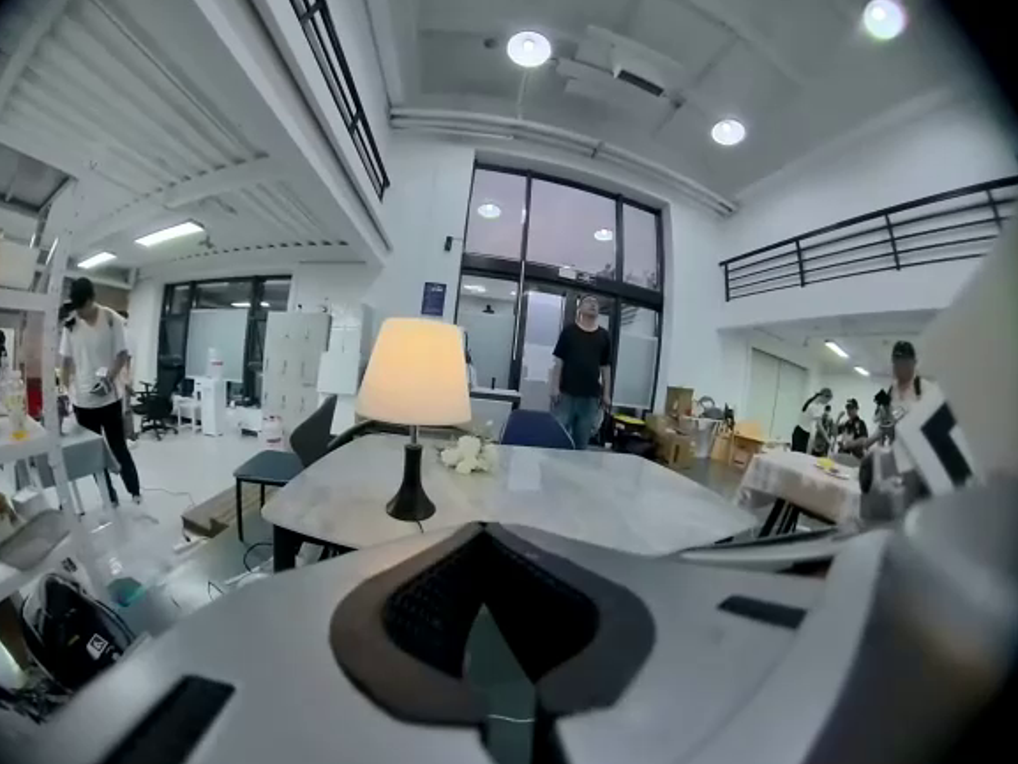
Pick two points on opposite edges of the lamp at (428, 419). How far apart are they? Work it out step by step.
Physical span ~ 16.7 cm
Opposite edges: (371, 419), (470, 419)
Span in pixels = 470 - 371 = 99 px
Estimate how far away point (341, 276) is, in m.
3.390
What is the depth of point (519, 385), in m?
3.918
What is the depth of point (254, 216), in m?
2.280
